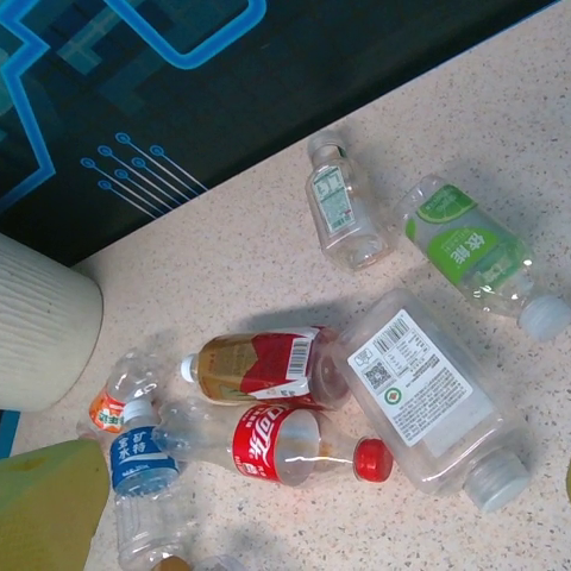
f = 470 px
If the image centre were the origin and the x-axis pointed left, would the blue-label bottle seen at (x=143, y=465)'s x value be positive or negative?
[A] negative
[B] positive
[B]
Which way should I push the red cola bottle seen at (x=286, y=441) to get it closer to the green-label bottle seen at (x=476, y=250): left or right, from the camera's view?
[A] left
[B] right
[B]
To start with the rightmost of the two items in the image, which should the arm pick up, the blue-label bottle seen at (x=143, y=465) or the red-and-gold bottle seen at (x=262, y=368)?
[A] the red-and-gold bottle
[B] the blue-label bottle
[A]
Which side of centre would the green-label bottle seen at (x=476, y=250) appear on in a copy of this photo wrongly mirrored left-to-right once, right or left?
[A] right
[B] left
[B]
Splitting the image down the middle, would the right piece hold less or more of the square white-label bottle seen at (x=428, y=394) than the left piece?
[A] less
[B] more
[B]
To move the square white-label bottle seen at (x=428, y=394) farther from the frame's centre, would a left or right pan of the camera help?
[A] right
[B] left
[B]
